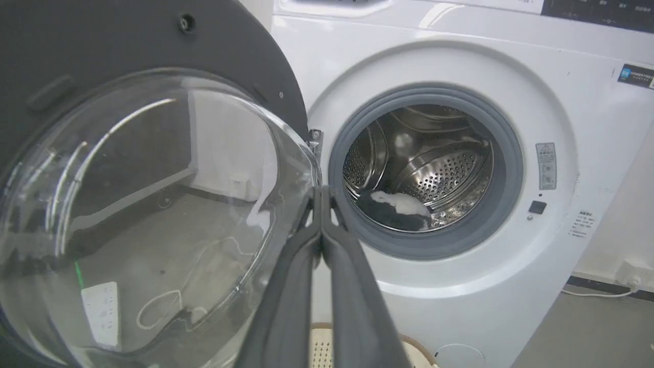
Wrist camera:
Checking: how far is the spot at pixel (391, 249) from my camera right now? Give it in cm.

52.2

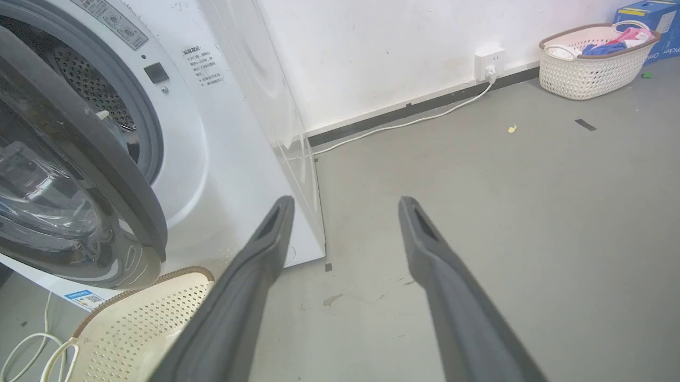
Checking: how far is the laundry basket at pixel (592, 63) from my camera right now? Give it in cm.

72.0

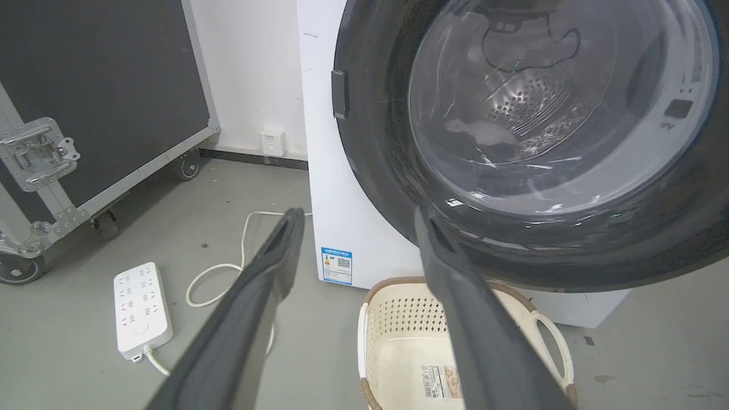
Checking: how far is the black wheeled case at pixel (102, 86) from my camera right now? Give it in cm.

67.0

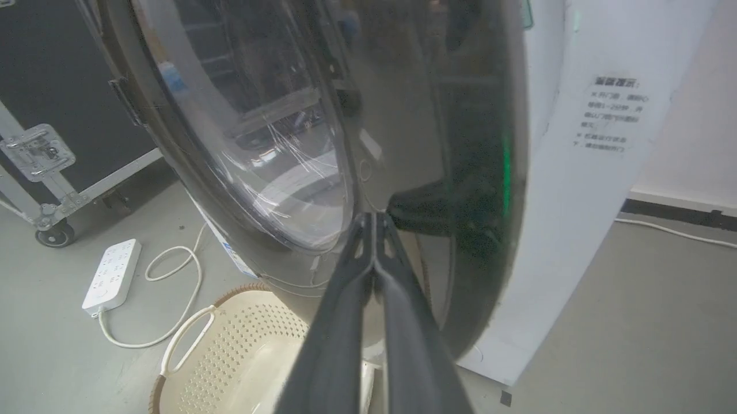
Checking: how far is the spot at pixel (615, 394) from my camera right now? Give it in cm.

43.1

